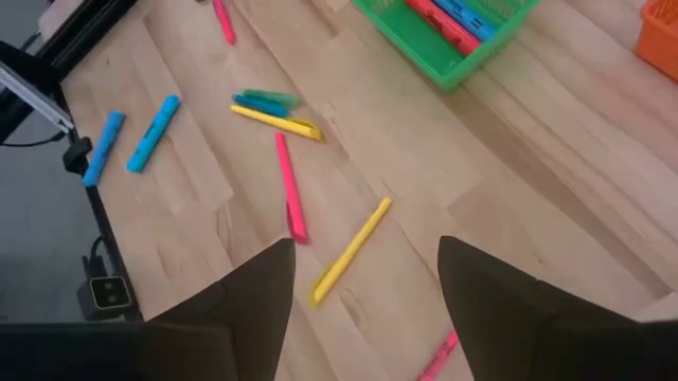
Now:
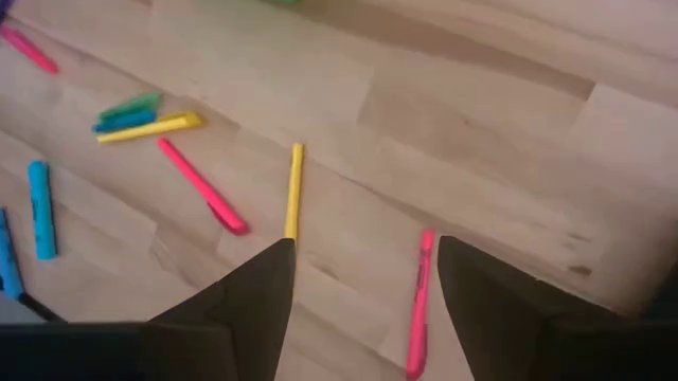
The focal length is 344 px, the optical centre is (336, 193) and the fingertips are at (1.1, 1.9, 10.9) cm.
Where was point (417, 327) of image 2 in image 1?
out of view
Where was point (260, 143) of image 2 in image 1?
[357, 180]
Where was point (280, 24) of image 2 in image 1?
[423, 102]
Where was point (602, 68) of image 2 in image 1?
out of view
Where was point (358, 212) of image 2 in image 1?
[407, 281]
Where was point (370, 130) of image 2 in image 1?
[454, 221]
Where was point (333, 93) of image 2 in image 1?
[438, 176]
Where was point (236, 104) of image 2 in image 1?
[356, 141]
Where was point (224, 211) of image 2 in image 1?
[296, 215]
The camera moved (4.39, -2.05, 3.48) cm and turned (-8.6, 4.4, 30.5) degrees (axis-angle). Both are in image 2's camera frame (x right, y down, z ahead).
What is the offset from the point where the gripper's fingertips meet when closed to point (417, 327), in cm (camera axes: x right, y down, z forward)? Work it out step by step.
Match in image 1: out of view, so can't triangulate
Depth ≈ 29.7 cm
Right of the camera ≈ 7.1 cm
Down from the camera ≈ 11.7 cm
Offset = (right, down, depth) − fingertips = (7.1, 11.7, 29.7) − (1.1, 1.9, 10.9) = (6.0, 9.8, 18.8) cm
Would the fingertips close on that exact spot? no
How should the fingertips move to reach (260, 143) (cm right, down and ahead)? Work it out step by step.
Match in image 1: (357, 180)
Lens distortion: small
Without the rotation = (357, 180) rotated by (8.6, -4.4, -30.5) degrees = (309, 128)
Shift in x = 309 − 260 = 49 px
Pixels from centre = 309 − 336 = -27 px
Depth = (focal length × move right − pixels from centre × move ahead) ÷ shift = (344 × 4.39 − (-27) × 3.48) ÷ 49 = (1510.16 − (-93.96)) ÷ 49 = 1604.12 ÷ 49 = 32.7 cm
Right of the camera = (x − centre x) × depth ÷ focal length = (260 − 336) × 32.7 ÷ 344 = -7.2 cm
Down from the camera = (y − centre y) × depth ÷ focal length = (143 − 193) × 32.7 ÷ 344 = -4.8 cm
Offset = (right, down, depth) − fingertips = (-7.2, -4.8, 32.7) − (1.1, 1.9, 10.9) = (-8.3, -6.7, 21.8) cm
Would the fingertips close on that exact spot? no
